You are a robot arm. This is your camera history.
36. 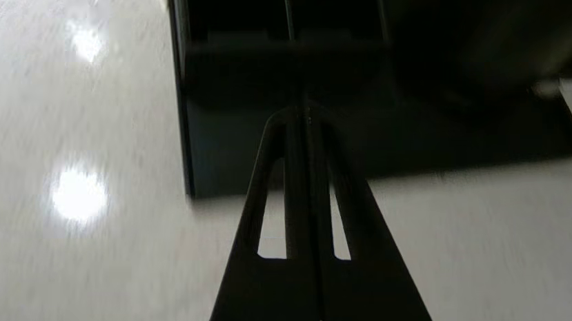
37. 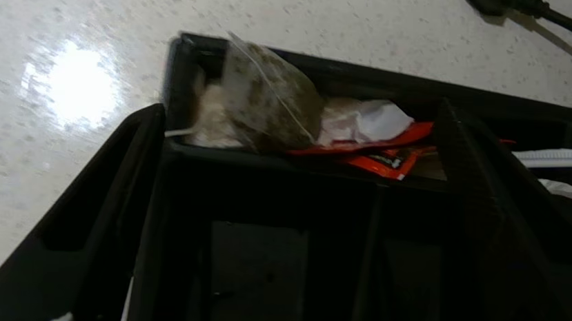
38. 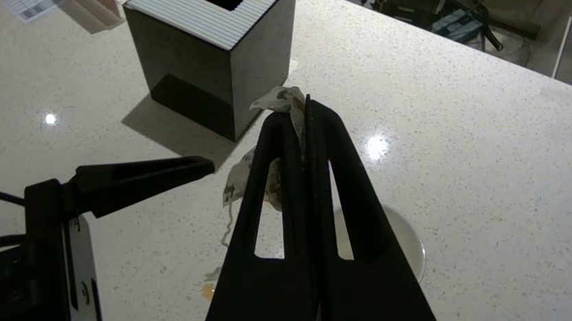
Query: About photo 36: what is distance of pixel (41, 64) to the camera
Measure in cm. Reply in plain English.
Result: It's roughly 33.8 cm from the lens.
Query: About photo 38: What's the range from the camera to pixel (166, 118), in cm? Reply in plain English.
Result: 55.8 cm.
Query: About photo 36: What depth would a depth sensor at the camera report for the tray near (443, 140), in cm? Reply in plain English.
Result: I'd say 38.4 cm.
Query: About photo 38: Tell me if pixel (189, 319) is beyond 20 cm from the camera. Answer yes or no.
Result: yes
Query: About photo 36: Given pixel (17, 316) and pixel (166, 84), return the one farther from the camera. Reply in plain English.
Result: I'd go with pixel (166, 84).
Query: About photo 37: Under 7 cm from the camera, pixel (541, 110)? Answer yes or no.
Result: no
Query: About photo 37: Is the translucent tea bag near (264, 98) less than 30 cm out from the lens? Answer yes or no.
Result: yes
